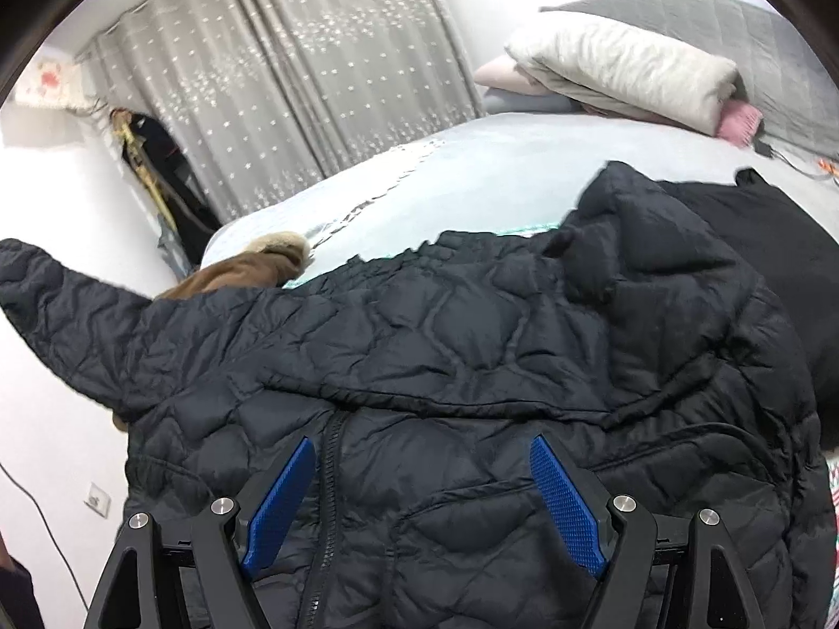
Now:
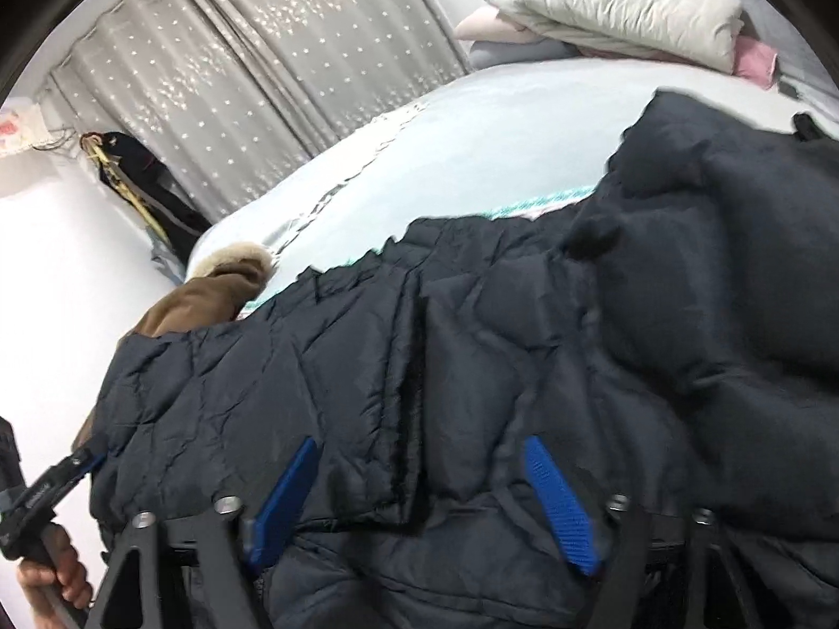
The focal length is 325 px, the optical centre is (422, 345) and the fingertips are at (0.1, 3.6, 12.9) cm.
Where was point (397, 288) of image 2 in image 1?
[433, 271]
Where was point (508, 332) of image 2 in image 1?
[512, 289]
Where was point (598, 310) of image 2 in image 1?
[563, 280]
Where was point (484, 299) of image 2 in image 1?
[497, 275]
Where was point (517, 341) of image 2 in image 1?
[517, 294]
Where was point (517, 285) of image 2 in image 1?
[518, 267]
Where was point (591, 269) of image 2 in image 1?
[560, 261]
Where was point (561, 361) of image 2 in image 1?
[543, 301]
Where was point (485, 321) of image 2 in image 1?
[498, 286]
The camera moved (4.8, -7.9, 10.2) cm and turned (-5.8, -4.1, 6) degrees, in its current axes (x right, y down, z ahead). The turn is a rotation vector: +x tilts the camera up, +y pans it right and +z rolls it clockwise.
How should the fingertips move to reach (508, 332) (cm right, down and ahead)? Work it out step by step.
In image 1: (512, 289)
Lens distortion: small
Without the rotation = (512, 289) rotated by (5.8, 4.1, -6) degrees = (532, 242)
Shift in y = 242 - 332 = -90 px
Pixels from centre = 242 - 345 = -103 px
Depth = (focal length * move down - pixels from centre * move ahead) / shift = (325 * (-7.9) - (-103) * 10.2) / (-90) = (-2567.5 - (-1050.6)) / (-90) = -1516.9 / (-90) = 16.9 cm
Right of the camera = (x - centre x) * depth / focal length = (508 - 422) * 16.9 / 325 = 4.5 cm
Down from the camera = (y - centre y) * depth / focal length = (332 - 345) * 16.9 / 325 = -0.7 cm
From the fingertips = (right, down, depth) - fingertips = (4.5, -0.7, 16.9) - (0.1, 3.6, 12.9) = (4.4, -4.3, 4.0) cm
Would the fingertips close on that exact spot? no
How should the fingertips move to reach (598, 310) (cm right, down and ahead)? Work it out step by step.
In image 1: (563, 280)
Lens distortion: too large to triangulate
Depth ~ 13.5 cm
Right of the camera ~ 8.2 cm
Down from the camera ~ -1.6 cm
From the fingertips = (right, down, depth) - fingertips = (8.2, -1.6, 13.5) - (0.1, 3.6, 12.9) = (8.1, -5.2, 0.6) cm
Would the fingertips close on that exact spot? no
